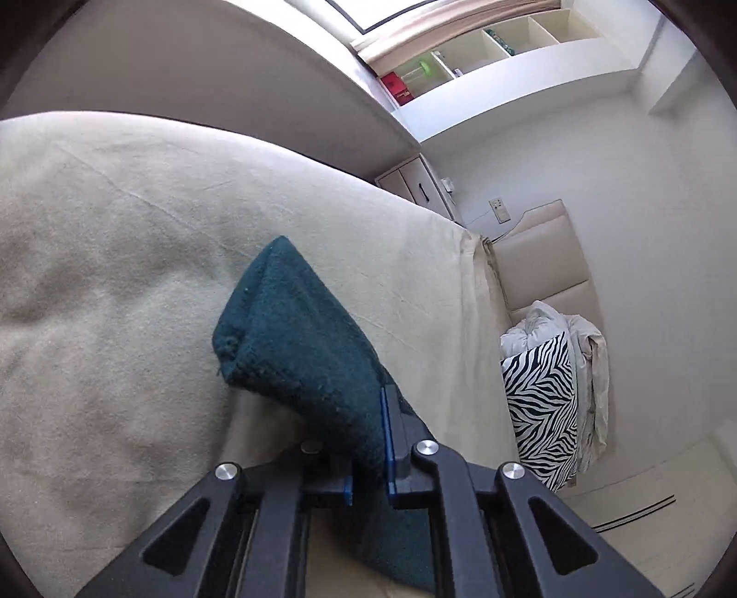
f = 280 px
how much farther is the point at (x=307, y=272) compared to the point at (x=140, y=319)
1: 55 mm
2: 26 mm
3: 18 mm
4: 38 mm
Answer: 1
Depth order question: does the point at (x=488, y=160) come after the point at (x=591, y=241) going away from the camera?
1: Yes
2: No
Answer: 1
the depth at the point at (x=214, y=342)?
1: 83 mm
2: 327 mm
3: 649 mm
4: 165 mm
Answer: 1
